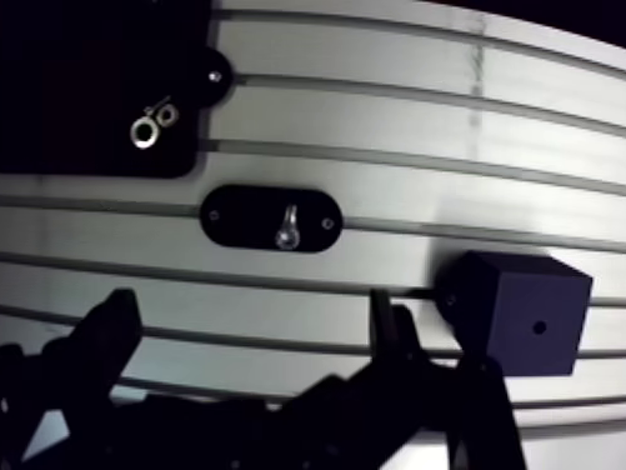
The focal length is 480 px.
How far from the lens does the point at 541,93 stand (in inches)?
13.20

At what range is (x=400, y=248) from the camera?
35.9 cm

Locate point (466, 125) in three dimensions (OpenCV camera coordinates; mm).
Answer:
(115, -83, 342)

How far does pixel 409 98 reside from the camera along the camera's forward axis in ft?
1.127

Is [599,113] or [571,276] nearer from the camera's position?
[571,276]

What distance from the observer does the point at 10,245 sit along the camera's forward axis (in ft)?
1.185

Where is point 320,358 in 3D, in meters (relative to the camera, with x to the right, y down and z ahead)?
(0.006, 0.098, 0.373)

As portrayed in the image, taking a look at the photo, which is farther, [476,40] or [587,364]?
[587,364]

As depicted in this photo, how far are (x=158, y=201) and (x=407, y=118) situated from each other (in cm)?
19.9

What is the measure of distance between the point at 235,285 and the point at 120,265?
9.9 centimetres

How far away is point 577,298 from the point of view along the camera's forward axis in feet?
0.955

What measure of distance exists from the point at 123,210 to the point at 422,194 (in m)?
0.233

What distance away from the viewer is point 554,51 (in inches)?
13.00

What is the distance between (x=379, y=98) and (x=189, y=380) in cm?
27.1

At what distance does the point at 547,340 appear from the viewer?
0.296m

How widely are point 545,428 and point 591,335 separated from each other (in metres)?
0.098

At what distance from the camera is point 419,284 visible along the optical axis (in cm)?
36.3

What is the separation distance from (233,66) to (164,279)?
171 millimetres

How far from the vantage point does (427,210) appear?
1.160 feet

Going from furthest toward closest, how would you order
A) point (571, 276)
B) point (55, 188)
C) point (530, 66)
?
point (55, 188), point (530, 66), point (571, 276)

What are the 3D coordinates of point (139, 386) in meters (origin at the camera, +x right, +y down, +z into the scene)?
(-0.152, 0.130, 0.381)

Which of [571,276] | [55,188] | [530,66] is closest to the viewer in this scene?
[571,276]

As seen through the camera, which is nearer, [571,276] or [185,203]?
[571,276]
